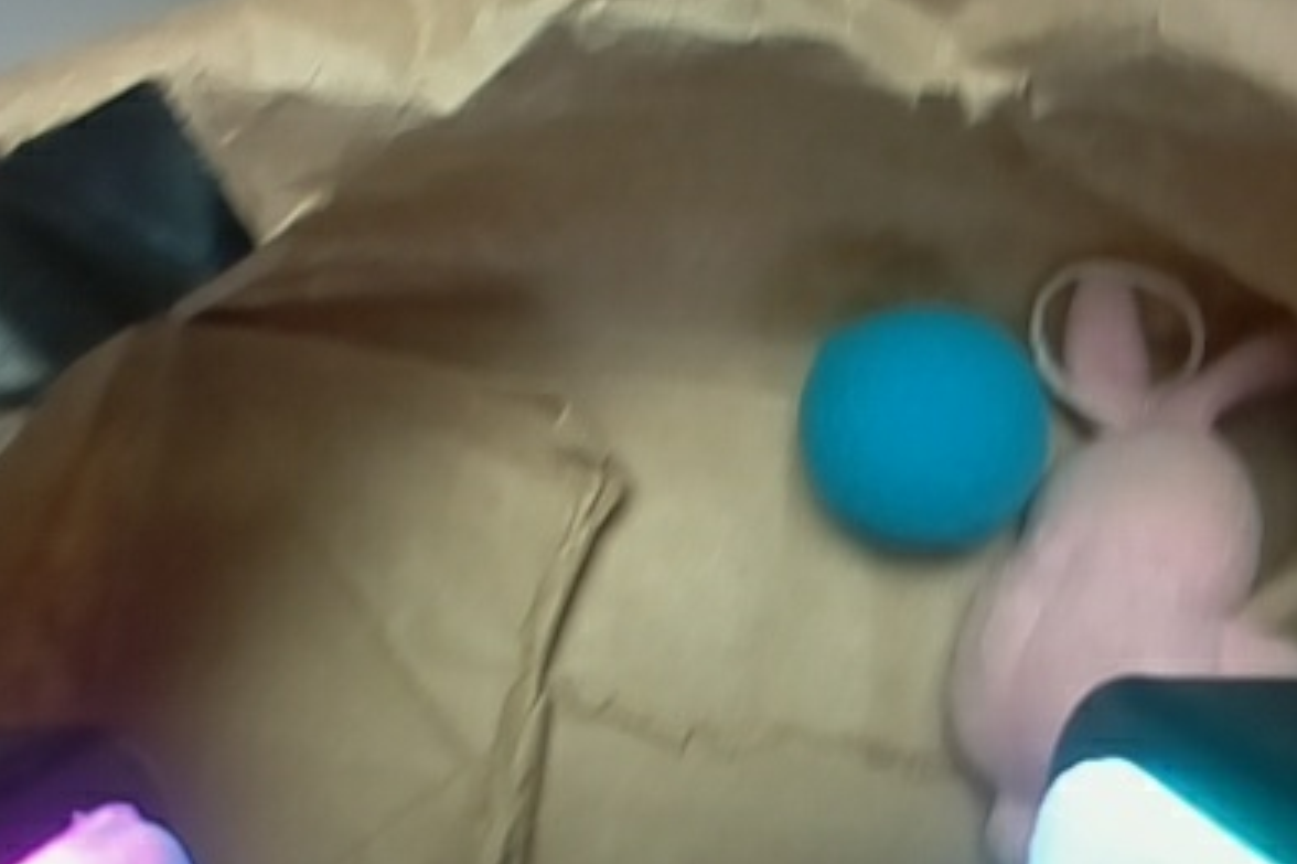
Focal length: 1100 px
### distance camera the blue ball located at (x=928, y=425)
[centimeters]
The camera is 16.9 centimeters from the blue ball located at (x=928, y=425).

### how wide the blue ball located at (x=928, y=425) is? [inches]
About 1.5 inches.

